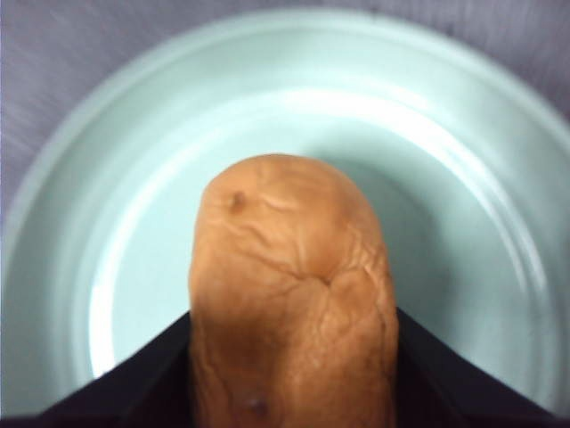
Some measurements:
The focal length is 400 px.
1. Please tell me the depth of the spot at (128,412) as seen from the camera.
About 6.9 cm
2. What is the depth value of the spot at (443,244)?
About 12.5 cm
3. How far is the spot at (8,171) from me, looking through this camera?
About 18.0 cm
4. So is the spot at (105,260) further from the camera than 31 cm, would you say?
No
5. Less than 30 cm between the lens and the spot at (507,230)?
Yes
